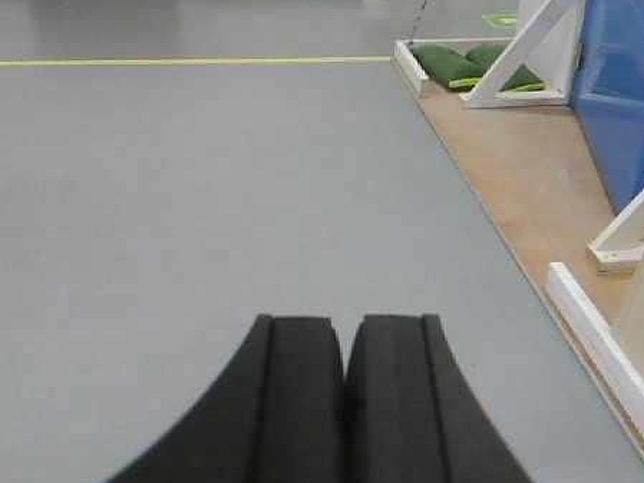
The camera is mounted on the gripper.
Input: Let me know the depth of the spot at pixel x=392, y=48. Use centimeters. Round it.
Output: 332 centimeters
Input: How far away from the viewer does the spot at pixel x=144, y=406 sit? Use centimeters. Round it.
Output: 136 centimeters
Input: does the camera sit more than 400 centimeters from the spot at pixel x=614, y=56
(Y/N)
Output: N
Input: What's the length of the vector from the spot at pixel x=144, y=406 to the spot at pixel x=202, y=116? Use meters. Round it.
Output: 1.44 meters
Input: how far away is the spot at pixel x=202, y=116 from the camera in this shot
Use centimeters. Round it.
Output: 257 centimeters
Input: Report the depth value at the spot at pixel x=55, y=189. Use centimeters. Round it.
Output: 209 centimeters
